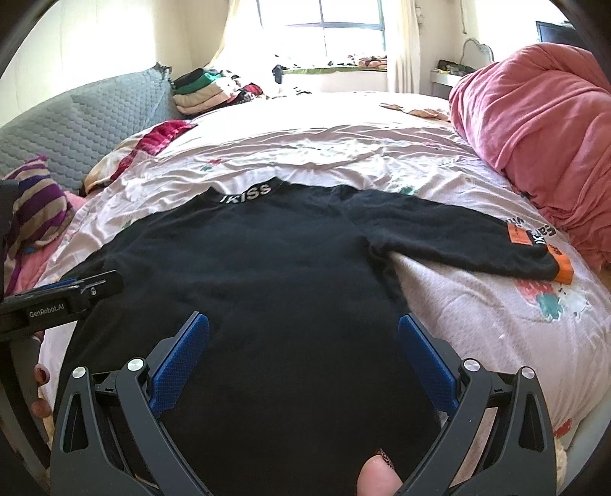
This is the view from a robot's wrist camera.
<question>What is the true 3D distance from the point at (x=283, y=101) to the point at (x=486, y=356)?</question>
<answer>62.7 in.</answer>
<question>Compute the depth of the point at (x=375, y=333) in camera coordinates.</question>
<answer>7.3 in.</answer>
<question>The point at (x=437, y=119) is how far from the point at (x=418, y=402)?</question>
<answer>40.4 in.</answer>
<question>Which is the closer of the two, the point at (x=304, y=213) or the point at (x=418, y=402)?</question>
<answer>The point at (x=418, y=402).</answer>
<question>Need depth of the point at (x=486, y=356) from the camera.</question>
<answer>5.0 in.</answer>
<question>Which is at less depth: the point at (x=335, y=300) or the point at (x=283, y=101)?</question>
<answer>The point at (x=335, y=300).</answer>
